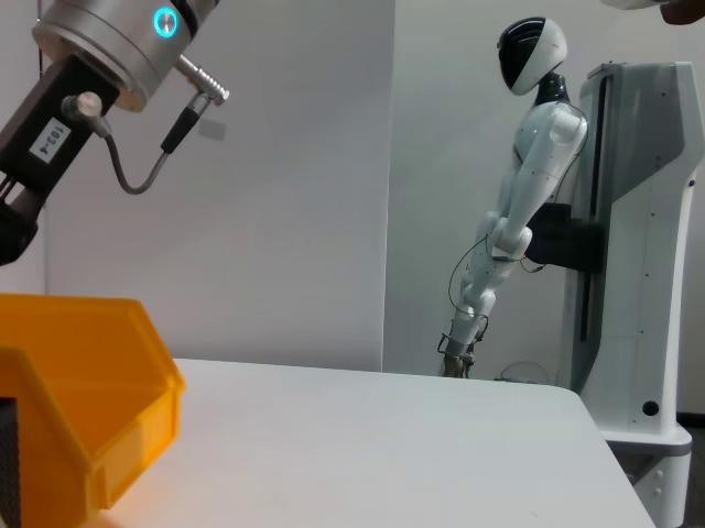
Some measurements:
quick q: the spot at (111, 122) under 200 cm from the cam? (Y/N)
Y

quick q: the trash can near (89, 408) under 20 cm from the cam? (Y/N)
N

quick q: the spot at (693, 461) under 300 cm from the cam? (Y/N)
Y

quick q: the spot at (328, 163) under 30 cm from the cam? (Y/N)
N

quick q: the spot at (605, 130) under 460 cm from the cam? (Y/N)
Y

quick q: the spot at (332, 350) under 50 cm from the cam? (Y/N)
N

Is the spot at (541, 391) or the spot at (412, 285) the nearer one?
the spot at (541, 391)

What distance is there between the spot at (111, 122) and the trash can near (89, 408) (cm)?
41.3 cm

